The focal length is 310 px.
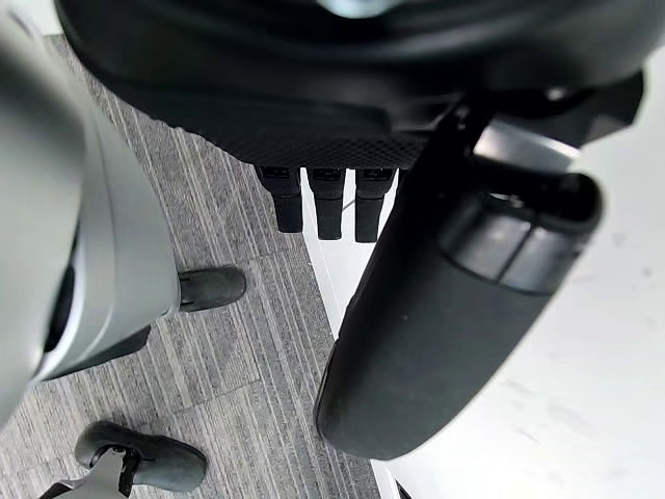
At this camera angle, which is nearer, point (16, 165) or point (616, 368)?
point (16, 165)

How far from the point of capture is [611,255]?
0.123 meters

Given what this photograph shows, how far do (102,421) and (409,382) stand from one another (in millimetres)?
643

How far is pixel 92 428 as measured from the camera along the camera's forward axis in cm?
50.5

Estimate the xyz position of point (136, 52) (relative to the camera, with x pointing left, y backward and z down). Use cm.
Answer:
(3.1, -4.6, -3.2)

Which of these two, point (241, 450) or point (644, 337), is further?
point (241, 450)

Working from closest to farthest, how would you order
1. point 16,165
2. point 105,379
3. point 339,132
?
point 339,132 < point 16,165 < point 105,379

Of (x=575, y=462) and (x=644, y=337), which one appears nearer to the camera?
(x=644, y=337)

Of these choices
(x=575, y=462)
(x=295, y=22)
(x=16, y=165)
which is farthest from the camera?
(x=575, y=462)

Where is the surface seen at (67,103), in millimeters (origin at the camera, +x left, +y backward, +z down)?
(94, -102, -54)

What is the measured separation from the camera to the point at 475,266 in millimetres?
49

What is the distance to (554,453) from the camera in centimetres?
18.0

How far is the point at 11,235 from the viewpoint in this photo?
0.303 feet

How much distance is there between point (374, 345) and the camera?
0.204 feet

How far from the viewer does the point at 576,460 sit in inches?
6.59

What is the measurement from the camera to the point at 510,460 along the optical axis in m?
0.216

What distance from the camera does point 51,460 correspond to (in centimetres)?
48.1

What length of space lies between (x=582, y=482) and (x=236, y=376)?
0.513m

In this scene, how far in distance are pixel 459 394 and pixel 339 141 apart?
0.199 feet

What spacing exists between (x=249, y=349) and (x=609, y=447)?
20.42 inches

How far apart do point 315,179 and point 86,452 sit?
0.654m

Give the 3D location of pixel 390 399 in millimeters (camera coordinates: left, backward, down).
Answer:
(-10, -69, 30)

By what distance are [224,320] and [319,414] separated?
523mm
